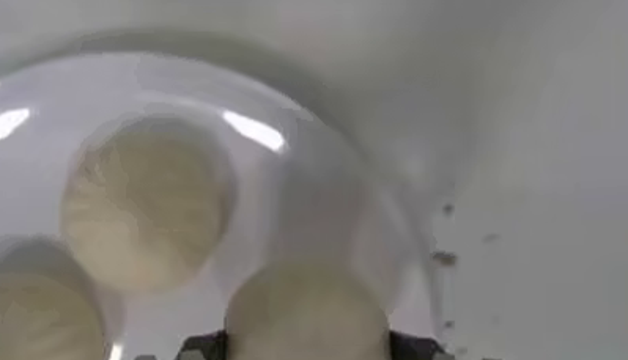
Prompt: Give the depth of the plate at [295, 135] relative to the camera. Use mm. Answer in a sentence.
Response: The camera is separated from the plate at [295, 135] by 279mm.

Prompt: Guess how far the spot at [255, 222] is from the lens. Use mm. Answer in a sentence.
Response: The spot at [255, 222] is at a depth of 284mm.

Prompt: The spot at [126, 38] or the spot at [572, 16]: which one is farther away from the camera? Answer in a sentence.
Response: As for the spot at [126, 38] and the spot at [572, 16], the farther away is the spot at [572, 16].

